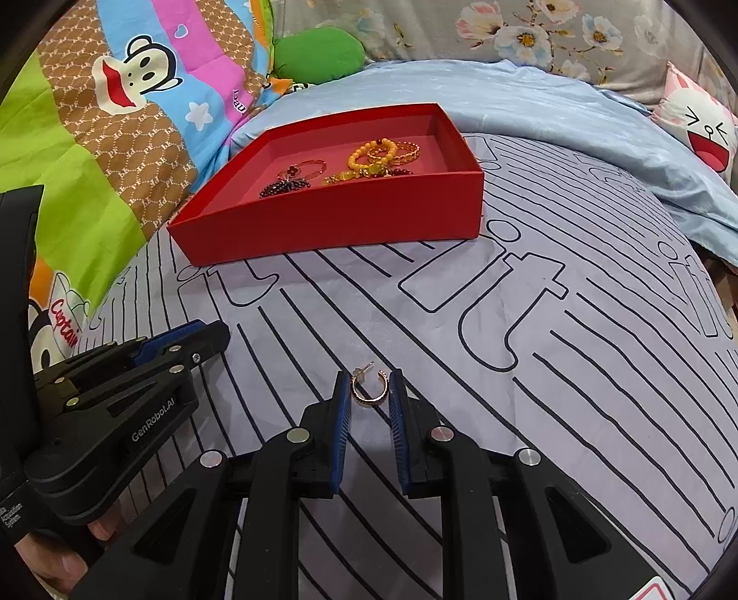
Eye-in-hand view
Checking: how far is the surface at (248, 424) from my camera right now?
A: 21 centimeters
B: 13 centimeters
B
Estimate depth: the surface at (180, 133).
A: 21 centimeters
B: 32 centimeters
C: 47 centimeters
B
Depth of the surface at (325, 144) from the viewer?
A: 35 centimeters
B: 22 centimeters
A
Taking the surface at (285, 423) as the closer one, how much farther is the surface at (383, 304)?
3 centimeters
how far away is the surface at (180, 133) from the surface at (162, 118)
A: 7 centimeters
B: 5 centimeters
B
what is distance of the surface at (162, 118) to the camera
A: 29 centimeters
B: 83 centimeters
C: 49 centimeters
A
Estimate the camera's range to the surface at (576, 126).
A: 18 centimeters
B: 27 centimeters
B
distance the surface at (325, 144) and the surface at (248, 424)
A: 136 centimeters
B: 36 centimeters
C: 70 centimeters
B
